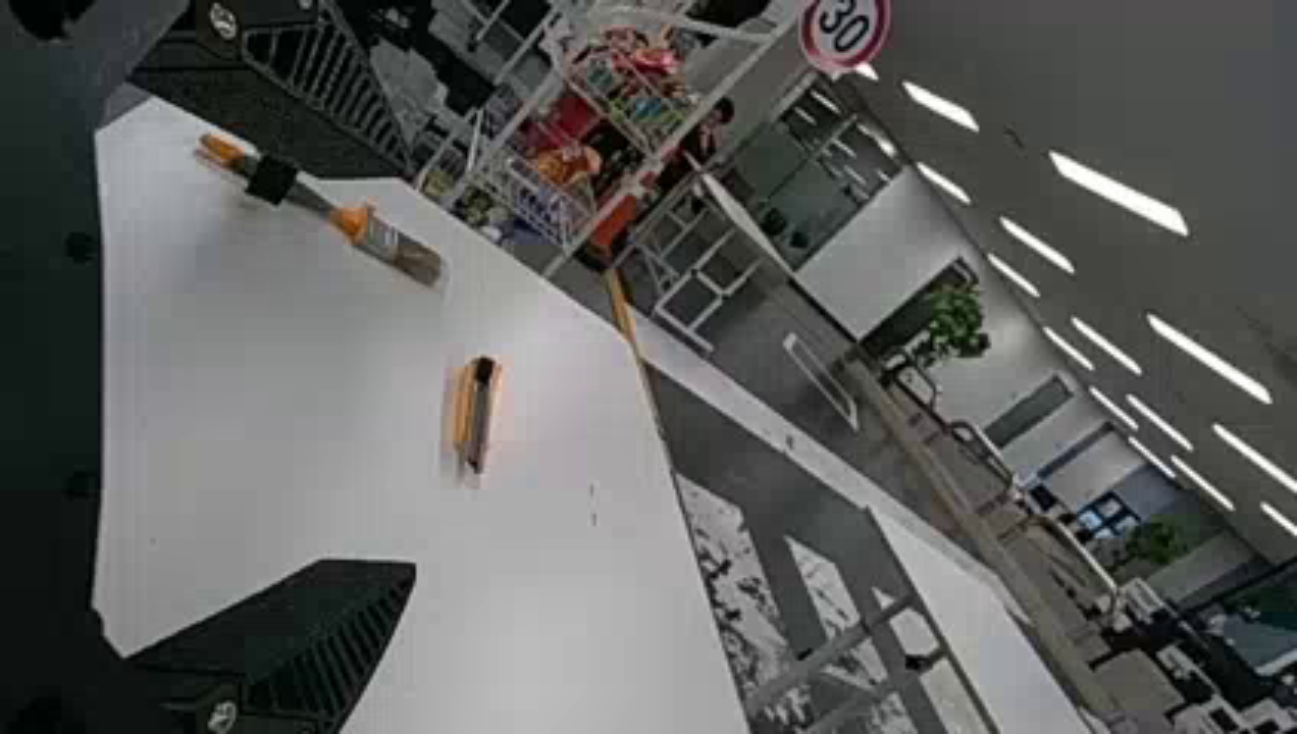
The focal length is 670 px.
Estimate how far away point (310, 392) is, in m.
0.45
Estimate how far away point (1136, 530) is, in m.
7.62
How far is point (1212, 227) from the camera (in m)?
3.94
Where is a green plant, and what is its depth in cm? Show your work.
Location: (955, 341)
Opposite edges: (940, 290), (954, 356)
Apparent span = √((954 − 940)² + (356 − 290)²) = 67 px
Physical span ≈ 71.8 cm
Distance from the camera = focal length × physical span ÷ apparent span = 670 × 71.8 ÷ 67 = 718.0 cm
